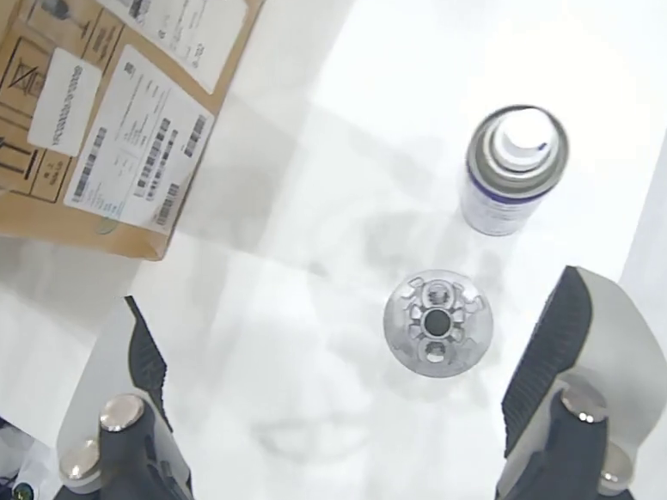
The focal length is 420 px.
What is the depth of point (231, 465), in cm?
31.1
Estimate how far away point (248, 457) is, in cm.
30.9
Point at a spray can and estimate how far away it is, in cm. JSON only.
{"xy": [517, 152], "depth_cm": 16.7}
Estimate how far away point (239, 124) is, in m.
0.327
